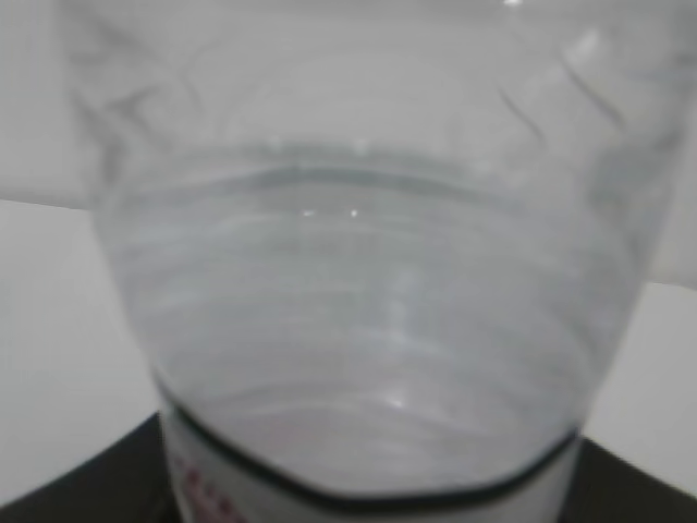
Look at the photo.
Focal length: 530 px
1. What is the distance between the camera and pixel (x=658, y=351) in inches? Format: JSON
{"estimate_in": 14.7}
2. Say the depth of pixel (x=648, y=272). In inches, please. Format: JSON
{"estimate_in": 17.7}
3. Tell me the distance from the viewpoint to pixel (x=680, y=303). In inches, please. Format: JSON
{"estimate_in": 16.6}
